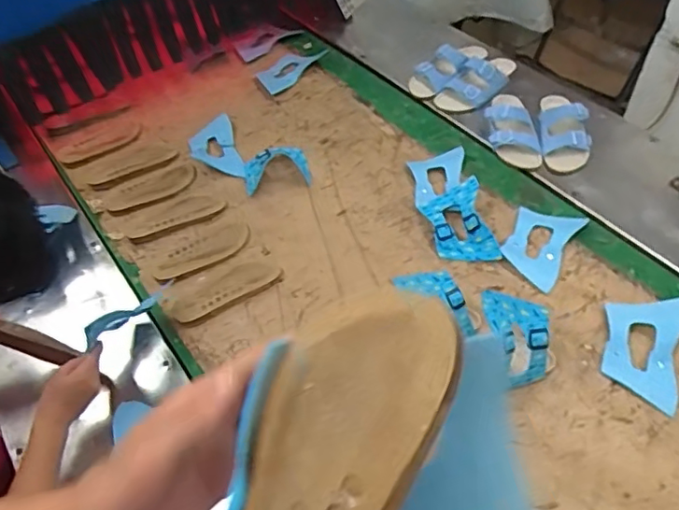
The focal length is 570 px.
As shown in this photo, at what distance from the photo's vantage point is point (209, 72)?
158.9 centimetres

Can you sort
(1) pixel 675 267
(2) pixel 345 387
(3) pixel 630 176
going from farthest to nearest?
1. (3) pixel 630 176
2. (1) pixel 675 267
3. (2) pixel 345 387

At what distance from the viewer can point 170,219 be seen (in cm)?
120.7

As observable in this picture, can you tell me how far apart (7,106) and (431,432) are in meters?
1.481

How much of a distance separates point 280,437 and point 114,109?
55.27 inches

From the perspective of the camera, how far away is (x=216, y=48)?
1.674m

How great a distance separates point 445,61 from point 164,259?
2.795 feet

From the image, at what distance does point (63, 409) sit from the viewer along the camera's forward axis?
0.854m

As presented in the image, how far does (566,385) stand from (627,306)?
0.622 ft

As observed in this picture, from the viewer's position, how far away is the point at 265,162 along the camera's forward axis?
50.00 inches

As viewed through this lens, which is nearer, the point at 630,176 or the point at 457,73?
the point at 630,176

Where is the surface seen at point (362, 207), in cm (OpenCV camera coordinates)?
(4.9, -9.9, 119.7)

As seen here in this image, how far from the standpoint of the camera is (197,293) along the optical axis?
1065 millimetres

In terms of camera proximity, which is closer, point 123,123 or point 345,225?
point 345,225

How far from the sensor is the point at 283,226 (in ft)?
3.867

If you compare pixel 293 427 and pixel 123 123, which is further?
pixel 123 123

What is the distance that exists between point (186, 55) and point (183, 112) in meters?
0.362

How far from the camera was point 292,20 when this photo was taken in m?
1.789

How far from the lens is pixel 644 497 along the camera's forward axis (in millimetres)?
791

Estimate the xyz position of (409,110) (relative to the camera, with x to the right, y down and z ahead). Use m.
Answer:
(0.167, -0.345, 1.371)

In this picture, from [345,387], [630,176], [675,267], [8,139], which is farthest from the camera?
[8,139]

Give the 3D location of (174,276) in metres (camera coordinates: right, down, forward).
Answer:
(-0.326, 0.042, 1.104)

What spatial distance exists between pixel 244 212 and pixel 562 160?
2.261ft
